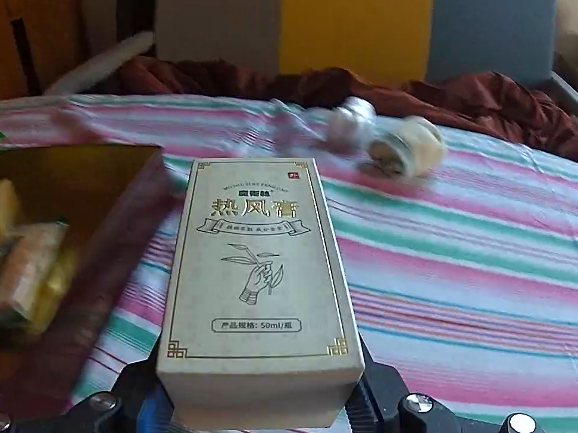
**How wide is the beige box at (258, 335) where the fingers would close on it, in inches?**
2.1 inches

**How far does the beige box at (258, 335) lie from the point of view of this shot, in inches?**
3.7 inches

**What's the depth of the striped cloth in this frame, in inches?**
9.1 inches

